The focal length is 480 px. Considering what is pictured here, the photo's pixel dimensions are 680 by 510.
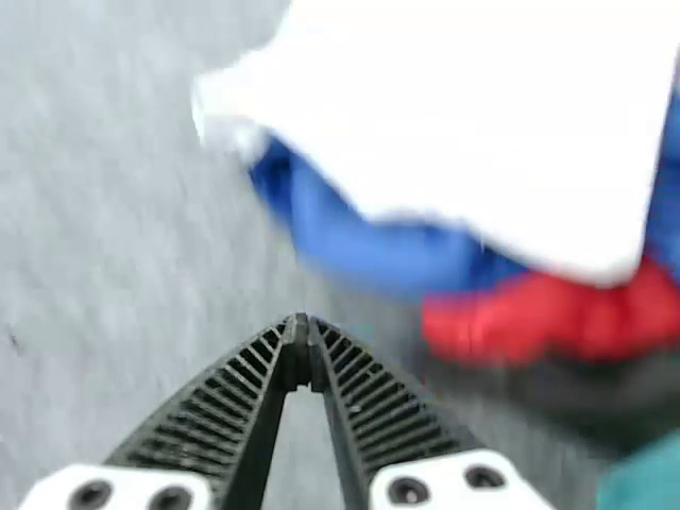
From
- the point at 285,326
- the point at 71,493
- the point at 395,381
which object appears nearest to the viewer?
the point at 71,493

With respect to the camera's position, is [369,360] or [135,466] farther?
[369,360]

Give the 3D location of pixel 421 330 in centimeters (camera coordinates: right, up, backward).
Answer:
(3.8, -3.2, -19.3)

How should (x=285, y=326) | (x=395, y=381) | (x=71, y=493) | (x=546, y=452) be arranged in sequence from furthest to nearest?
(x=546, y=452)
(x=285, y=326)
(x=395, y=381)
(x=71, y=493)

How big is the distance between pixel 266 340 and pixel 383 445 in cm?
4.6

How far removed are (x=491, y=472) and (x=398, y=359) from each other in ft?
0.374

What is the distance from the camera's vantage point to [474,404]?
0.176m

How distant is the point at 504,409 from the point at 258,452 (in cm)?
11.0

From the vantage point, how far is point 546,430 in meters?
0.167

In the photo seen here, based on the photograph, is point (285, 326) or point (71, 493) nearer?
point (71, 493)

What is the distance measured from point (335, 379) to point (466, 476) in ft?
0.112

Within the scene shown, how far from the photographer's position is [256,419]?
0.094 metres

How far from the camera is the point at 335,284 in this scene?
8.23 inches

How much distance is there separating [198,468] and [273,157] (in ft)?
0.336

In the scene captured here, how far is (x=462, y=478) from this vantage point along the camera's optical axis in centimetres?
7.3

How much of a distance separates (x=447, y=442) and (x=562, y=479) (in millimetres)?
105

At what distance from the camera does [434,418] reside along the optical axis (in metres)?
0.089

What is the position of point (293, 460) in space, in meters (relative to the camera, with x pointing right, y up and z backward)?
(-0.012, -0.077, -0.177)

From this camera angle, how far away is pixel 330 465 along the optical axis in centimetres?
17.4

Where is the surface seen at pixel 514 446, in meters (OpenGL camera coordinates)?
(0.065, -0.068, -0.167)

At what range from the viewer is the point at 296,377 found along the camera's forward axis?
121 millimetres

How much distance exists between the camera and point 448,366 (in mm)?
184
